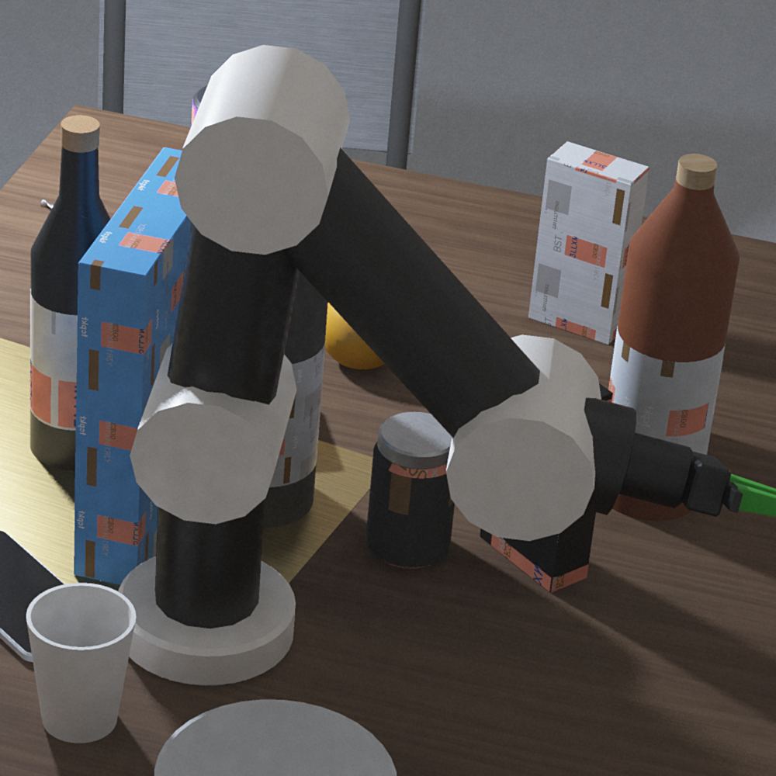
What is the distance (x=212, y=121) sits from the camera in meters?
1.758

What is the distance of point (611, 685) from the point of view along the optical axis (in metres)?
2.031

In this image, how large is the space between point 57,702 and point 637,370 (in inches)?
21.76

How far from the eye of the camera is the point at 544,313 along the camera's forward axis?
246.8 centimetres

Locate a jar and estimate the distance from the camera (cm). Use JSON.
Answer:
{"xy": [410, 492], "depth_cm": 209.1}

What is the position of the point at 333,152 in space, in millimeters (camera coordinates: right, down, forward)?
(-37, -158, 1798)

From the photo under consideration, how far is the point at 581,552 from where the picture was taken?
2.123m

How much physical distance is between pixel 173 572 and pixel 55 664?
5.32 inches

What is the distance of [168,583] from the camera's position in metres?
1.988

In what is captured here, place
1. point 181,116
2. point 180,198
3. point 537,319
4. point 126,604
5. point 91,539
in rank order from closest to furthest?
point 180,198 < point 126,604 < point 91,539 < point 537,319 < point 181,116

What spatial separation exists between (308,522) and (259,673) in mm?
207

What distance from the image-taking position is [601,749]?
1.968 m

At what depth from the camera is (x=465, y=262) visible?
8.394 ft

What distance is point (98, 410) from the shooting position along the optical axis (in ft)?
6.591

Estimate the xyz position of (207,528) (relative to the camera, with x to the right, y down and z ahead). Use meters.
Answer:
(-0.131, 0.102, 1.948)

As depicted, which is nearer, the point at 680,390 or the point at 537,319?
the point at 680,390

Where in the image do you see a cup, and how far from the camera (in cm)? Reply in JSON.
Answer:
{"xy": [80, 658], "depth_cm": 187.5}

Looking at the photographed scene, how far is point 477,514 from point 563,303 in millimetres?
601
